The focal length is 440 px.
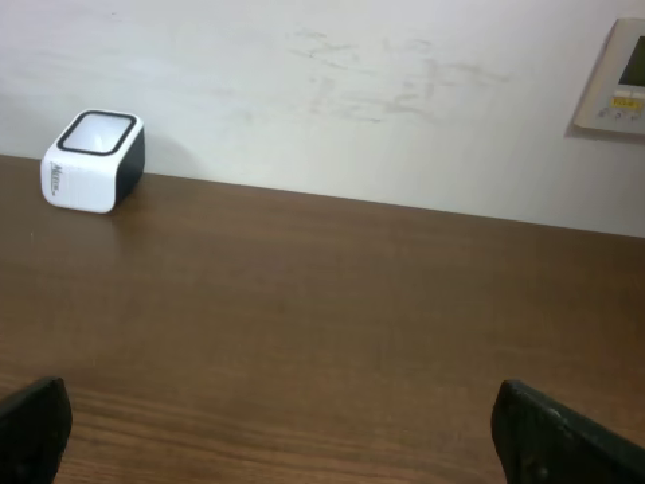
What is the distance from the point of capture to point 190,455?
0.258m

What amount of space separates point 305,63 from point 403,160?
0.603ft

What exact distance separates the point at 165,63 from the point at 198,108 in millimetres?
67

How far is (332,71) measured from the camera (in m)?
0.550

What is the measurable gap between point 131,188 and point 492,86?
47.2cm

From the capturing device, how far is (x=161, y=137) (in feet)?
1.936

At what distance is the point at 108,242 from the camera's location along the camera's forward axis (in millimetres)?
441

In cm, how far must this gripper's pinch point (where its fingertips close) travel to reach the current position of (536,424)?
5.0

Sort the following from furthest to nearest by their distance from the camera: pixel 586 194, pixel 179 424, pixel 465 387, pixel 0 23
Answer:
pixel 586 194 > pixel 0 23 > pixel 465 387 > pixel 179 424

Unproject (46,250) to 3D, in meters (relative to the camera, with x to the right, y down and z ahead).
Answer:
(-0.278, 0.009, 0.412)

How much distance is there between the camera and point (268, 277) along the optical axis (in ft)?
1.426

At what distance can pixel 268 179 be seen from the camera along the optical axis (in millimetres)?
621

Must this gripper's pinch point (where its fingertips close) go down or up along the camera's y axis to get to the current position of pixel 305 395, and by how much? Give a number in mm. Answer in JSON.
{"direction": "down", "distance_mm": 76}

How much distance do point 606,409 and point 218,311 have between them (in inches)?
12.51

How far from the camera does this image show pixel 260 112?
1.882 feet

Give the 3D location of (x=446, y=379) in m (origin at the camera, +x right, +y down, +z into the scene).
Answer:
(0.097, 0.109, 0.354)

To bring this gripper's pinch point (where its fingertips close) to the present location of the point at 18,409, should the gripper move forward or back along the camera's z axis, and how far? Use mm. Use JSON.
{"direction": "back", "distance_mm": 22}

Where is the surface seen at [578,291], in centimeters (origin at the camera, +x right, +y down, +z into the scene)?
(28.2, 5.4, 51.0)

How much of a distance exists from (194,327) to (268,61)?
1.163 ft

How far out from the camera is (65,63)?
53.9cm

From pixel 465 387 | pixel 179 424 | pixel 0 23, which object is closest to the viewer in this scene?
pixel 179 424

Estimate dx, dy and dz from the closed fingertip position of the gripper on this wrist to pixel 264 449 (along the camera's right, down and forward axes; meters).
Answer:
(-0.027, 0.096, 0.177)

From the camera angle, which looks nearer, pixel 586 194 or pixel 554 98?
pixel 554 98

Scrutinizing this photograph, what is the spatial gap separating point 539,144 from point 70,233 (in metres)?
0.587

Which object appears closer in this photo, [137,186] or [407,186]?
[137,186]

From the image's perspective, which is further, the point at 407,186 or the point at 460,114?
the point at 407,186

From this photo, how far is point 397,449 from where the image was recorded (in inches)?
11.44
